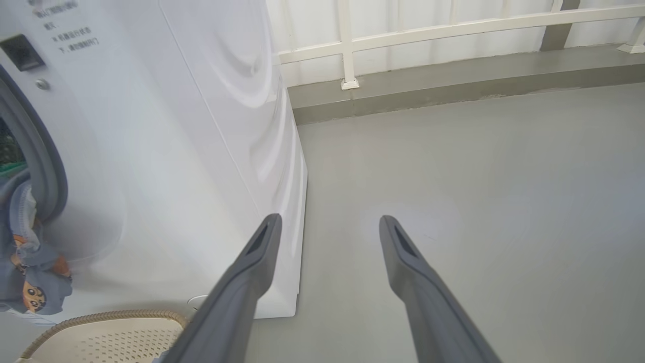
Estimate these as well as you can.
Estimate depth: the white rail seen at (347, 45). 85.0 centimetres
